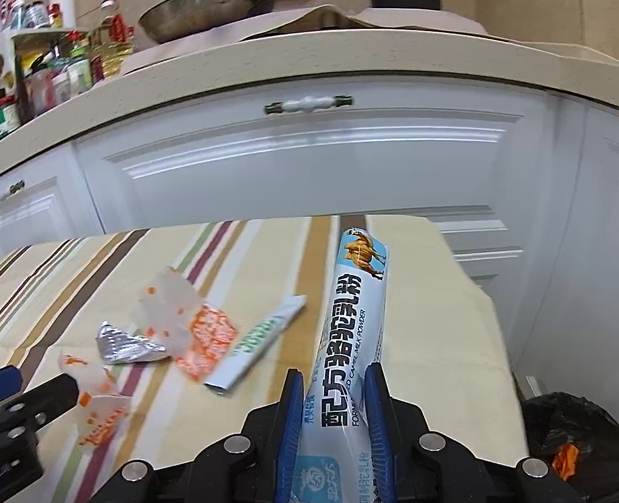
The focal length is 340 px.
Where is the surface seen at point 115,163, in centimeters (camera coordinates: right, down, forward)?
(-31.1, -14.9, 47.5)

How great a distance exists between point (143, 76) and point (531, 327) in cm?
83.6

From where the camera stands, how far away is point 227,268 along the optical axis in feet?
1.023

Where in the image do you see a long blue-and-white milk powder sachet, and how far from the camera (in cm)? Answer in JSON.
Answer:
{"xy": [356, 321], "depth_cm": 12.4}

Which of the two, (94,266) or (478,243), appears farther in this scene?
(478,243)

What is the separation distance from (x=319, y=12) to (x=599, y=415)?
2.313 ft

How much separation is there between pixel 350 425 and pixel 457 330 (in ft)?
0.457

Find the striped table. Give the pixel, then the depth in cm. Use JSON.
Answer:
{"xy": [50, 288], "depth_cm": 33.5}

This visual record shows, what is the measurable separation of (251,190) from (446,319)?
0.368m

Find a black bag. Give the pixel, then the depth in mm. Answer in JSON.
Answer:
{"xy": [589, 454], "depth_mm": 293}

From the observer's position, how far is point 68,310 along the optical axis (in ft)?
0.943

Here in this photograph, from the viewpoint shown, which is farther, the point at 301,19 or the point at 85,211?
the point at 85,211

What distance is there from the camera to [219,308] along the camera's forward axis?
26.0 cm

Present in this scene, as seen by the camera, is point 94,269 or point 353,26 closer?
point 94,269

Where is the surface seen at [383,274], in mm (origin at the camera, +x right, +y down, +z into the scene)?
(31, 10, 142)

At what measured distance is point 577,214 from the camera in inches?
17.05

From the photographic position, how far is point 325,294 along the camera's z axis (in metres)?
0.259

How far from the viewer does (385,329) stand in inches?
8.60

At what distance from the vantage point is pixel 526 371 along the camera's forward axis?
613 mm

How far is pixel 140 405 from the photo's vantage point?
0.183 meters
